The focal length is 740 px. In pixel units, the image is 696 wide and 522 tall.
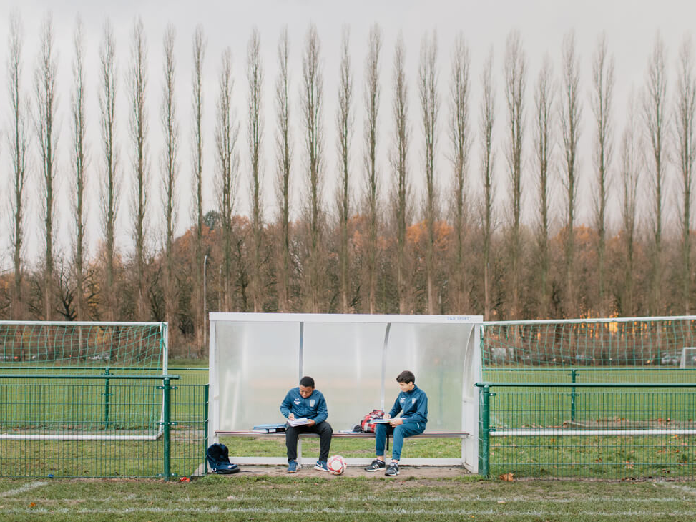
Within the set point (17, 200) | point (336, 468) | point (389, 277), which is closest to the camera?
point (336, 468)

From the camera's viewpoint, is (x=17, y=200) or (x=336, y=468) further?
(x=17, y=200)

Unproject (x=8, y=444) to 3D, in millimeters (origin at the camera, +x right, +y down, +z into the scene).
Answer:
(-4768, 2580, 10367)

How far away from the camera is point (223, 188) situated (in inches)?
1434

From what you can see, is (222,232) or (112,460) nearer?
(112,460)

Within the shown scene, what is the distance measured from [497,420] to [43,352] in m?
18.7

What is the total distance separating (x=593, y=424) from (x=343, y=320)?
679cm

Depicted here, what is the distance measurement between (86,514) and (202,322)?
108 ft

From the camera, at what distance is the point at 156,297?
40.6 metres

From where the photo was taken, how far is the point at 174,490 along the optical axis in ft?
25.3

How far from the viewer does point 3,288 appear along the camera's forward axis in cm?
3572

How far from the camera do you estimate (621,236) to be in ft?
126

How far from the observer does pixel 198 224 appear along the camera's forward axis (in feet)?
123

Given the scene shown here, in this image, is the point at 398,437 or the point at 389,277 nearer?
the point at 398,437

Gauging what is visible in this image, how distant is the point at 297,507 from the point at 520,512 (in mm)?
2068

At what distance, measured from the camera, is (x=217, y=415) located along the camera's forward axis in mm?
9939

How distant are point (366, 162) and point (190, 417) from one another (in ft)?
77.1

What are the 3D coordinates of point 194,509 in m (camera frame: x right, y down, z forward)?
(-1.42, 2.31, 6.87)

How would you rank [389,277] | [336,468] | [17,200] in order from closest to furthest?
[336,468] → [17,200] → [389,277]

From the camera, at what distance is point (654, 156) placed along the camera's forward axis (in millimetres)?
37929

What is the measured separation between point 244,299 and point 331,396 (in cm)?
3020

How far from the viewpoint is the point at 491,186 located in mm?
36962

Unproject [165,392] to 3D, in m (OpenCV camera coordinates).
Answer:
(-2.08, 1.50, 8.42)
